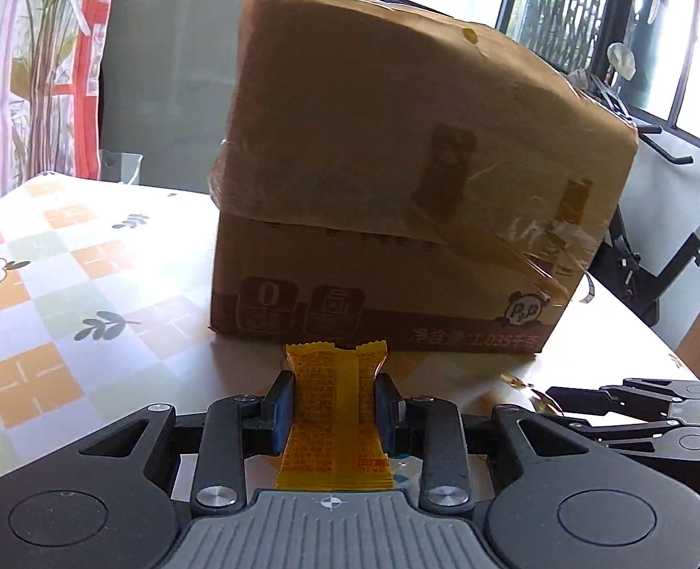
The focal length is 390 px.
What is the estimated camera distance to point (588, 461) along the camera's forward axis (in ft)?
0.209

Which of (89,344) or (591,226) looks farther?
(591,226)

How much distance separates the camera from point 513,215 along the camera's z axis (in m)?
0.240

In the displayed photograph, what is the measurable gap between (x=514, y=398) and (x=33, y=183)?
1.961ft

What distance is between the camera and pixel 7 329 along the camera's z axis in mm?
190

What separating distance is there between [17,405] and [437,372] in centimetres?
28.2

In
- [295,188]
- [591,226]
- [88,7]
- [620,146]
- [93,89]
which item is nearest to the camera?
[295,188]

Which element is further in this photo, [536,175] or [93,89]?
[93,89]

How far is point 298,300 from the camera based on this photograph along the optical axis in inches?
9.69

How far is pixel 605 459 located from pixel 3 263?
399mm

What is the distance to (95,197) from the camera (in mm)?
384

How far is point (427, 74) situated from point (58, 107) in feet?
1.993

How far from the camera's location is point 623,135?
221mm

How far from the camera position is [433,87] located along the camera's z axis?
18.6 centimetres

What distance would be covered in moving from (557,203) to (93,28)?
2.490 ft

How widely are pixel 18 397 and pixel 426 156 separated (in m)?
0.272

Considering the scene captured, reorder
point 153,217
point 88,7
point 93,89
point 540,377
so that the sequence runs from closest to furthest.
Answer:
point 540,377 < point 153,217 < point 88,7 < point 93,89

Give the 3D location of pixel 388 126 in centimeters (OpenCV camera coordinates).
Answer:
(2.1, -8.3, 19.5)

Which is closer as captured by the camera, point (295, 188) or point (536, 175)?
point (295, 188)

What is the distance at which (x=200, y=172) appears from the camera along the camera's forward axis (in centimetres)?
137.7

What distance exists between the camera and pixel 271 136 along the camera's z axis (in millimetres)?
187

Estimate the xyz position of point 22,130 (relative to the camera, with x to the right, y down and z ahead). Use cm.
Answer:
(-45.9, -22.2, 37.6)

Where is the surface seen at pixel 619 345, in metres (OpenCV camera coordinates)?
(0.334, 0.074, 0.397)
